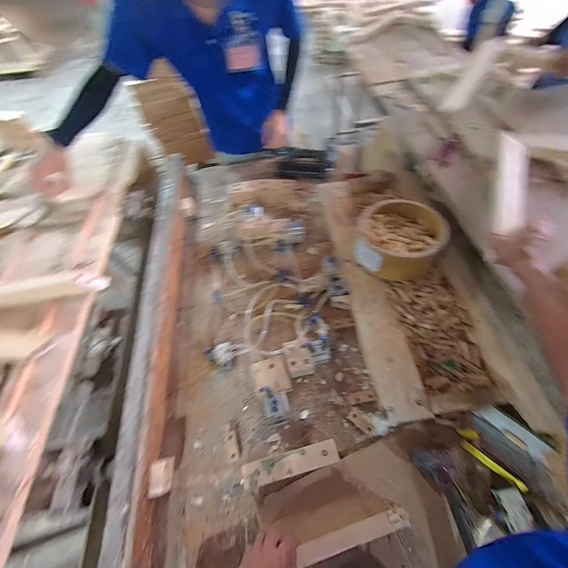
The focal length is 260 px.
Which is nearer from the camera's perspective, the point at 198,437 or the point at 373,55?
the point at 198,437

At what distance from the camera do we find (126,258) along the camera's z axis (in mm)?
1553

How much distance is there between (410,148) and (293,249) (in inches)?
20.31

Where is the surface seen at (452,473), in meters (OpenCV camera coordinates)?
(0.364, 0.408, 0.562)

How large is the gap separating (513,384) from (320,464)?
46.2 cm

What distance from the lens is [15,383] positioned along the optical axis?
562mm

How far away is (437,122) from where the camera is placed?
0.850 meters

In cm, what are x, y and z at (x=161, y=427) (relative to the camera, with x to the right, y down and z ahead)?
(-30.1, 35.2, 64.0)

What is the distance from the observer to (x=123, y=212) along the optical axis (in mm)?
887

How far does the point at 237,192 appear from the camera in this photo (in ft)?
3.403

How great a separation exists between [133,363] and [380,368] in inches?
24.41

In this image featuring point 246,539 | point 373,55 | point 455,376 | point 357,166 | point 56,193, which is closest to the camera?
point 246,539

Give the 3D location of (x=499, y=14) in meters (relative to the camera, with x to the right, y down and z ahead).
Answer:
(1.219, -1.526, 1.473)

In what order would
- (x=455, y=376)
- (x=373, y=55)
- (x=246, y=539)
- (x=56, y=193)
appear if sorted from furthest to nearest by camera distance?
(x=373, y=55) → (x=56, y=193) → (x=455, y=376) → (x=246, y=539)

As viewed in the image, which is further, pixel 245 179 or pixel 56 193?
pixel 245 179

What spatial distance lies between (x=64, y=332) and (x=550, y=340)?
0.981 meters

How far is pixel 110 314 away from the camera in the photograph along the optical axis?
5.282 ft

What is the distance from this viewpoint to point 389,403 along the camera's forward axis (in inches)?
23.61

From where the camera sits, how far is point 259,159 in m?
1.213

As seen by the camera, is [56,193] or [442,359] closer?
[442,359]

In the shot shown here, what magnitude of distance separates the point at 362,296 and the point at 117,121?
2218mm

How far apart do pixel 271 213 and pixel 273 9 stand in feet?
2.024

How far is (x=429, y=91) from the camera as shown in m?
1.382
